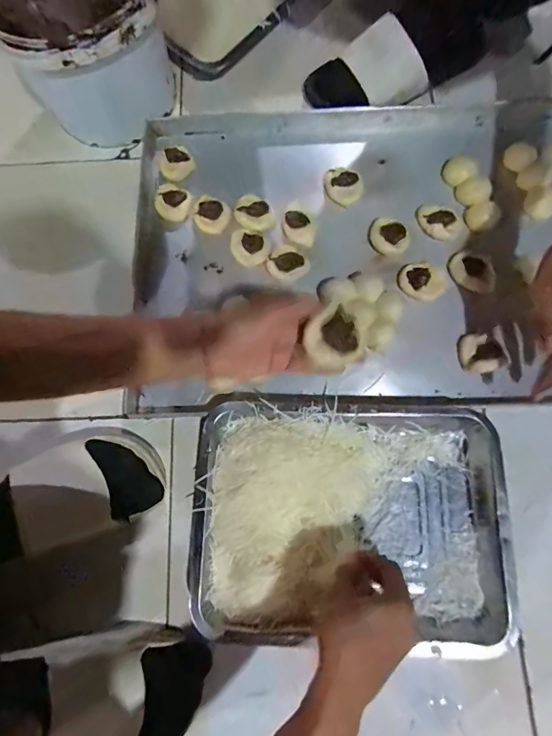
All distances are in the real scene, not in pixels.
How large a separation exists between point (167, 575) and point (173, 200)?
0.502 metres

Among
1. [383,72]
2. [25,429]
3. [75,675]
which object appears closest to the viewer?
[75,675]

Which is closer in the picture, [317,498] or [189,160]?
[317,498]

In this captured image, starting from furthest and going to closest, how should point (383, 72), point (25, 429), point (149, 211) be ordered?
point (383, 72) > point (149, 211) > point (25, 429)

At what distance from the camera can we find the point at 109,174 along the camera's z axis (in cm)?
59.6

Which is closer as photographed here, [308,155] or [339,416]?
[339,416]

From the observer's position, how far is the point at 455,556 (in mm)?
444

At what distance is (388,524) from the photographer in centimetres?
46.3

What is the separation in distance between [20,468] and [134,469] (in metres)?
0.132

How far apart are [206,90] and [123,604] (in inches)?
29.10

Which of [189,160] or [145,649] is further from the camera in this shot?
[189,160]

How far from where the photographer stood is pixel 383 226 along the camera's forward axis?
1.783 ft

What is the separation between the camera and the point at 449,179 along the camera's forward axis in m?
0.568

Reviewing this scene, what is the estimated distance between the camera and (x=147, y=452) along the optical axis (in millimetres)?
483

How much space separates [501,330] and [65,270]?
0.607 meters

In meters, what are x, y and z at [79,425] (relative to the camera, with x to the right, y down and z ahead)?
(-0.257, 0.075, 0.510)

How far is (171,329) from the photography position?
0.321 metres

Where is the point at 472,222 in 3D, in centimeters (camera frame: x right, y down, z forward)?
(27.5, -20.4, 54.7)

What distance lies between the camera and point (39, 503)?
415 mm

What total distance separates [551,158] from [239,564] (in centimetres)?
68.4

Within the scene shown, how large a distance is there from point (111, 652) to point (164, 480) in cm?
17.9

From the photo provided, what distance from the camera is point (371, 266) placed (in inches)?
21.64

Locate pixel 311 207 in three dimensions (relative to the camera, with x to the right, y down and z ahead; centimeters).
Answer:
(5.0, -23.0, 56.0)
